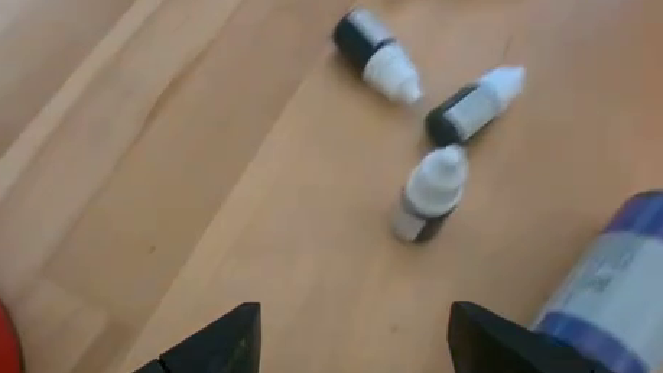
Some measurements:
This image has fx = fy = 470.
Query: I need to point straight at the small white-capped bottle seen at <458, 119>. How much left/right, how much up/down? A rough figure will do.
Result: About 0.05 m right and 0.04 m up.
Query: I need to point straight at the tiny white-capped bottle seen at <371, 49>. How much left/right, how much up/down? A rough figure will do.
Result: About 0.02 m right and 0.06 m up.
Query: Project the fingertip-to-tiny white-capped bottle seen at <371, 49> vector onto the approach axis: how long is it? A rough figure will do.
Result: About 0.11 m along the axis.
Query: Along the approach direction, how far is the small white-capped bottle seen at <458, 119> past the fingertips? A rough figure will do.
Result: Approx. 0.09 m.
